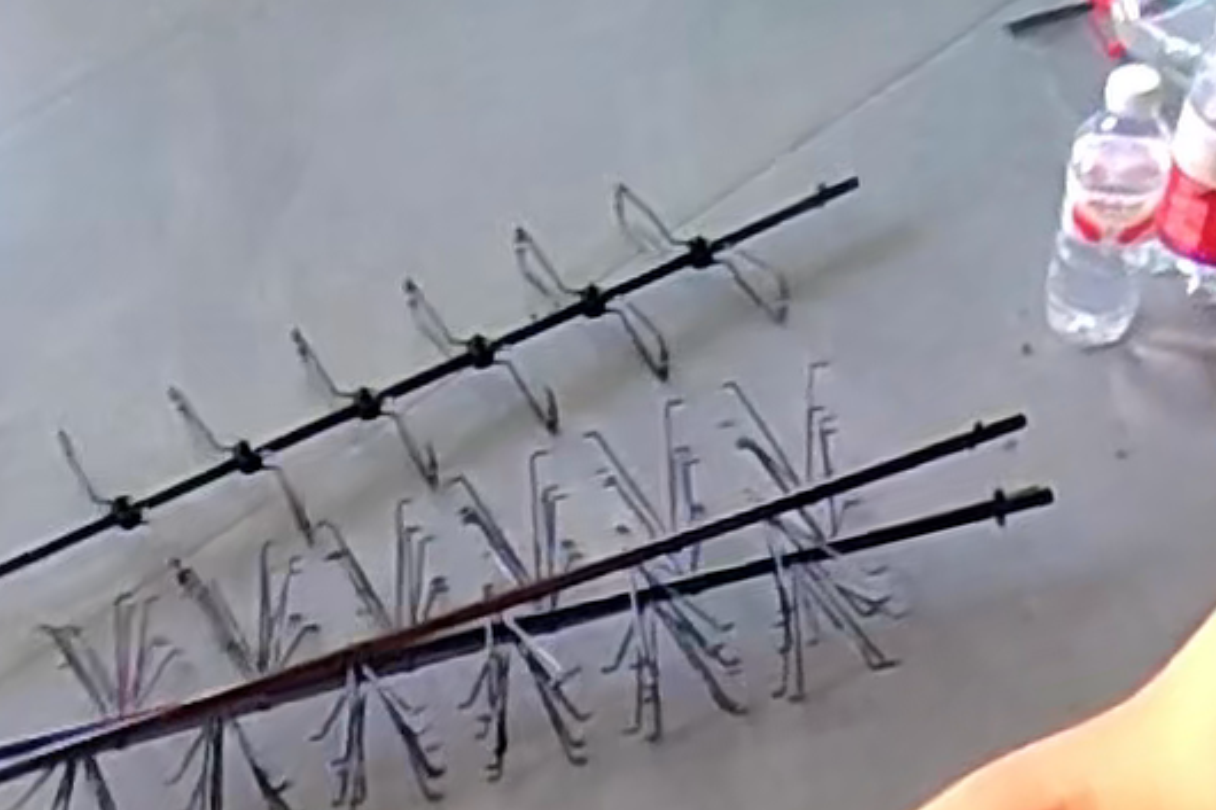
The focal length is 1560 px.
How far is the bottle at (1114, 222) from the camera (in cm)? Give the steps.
Endpoints: (1139, 62), (1076, 346)
Real size: about 18.5 cm
Size in pixels = sqrt((1139 - 1076)^2 + (346 - 62)^2) = 291 px
Depth = focal length * real size / size in pixels = 1560 * 18.5 / 291 = 99.2 cm
